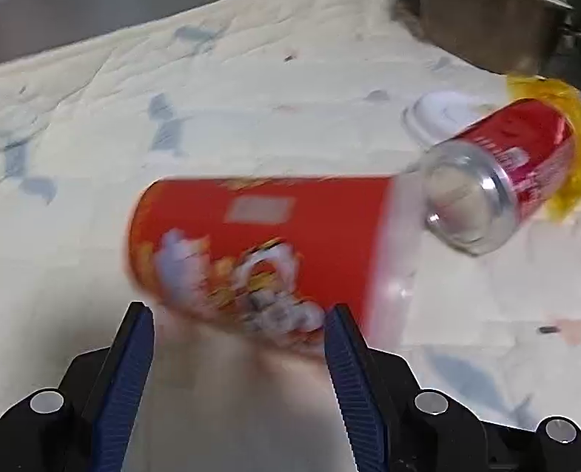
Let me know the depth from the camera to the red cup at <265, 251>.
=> 147 mm
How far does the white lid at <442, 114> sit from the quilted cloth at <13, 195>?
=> 325 mm
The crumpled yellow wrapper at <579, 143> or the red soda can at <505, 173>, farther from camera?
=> The crumpled yellow wrapper
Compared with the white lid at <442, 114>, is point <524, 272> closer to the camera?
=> Yes
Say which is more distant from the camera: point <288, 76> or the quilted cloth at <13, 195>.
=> Point <288, 76>
